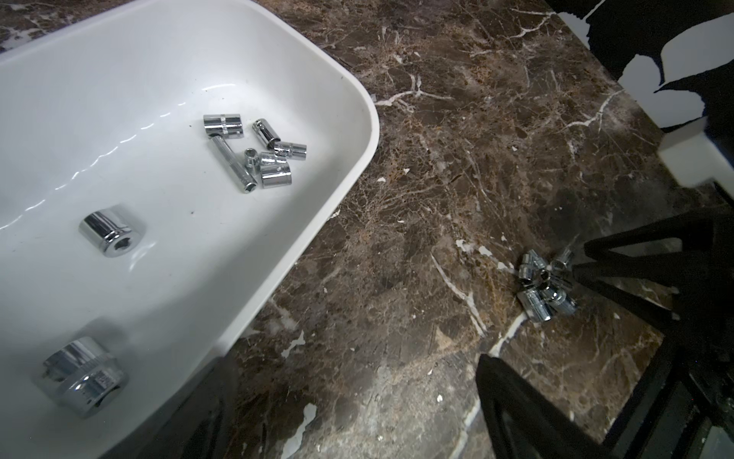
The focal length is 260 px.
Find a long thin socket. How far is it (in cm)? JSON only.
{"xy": [246, 177], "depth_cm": 18.8}
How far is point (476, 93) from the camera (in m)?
0.317
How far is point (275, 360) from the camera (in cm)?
16.2
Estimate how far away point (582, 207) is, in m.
0.291
